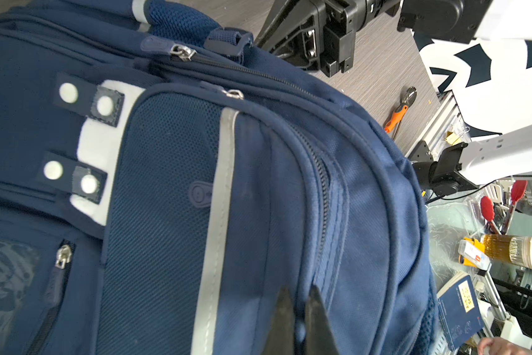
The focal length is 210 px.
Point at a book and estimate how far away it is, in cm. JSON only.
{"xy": [461, 320], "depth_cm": 62.1}
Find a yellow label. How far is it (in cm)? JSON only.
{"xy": [463, 286], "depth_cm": 61.5}
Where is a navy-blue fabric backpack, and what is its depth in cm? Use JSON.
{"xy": [209, 221], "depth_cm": 11.2}
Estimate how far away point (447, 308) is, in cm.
60.2
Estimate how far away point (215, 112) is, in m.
0.108
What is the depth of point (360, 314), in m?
0.108
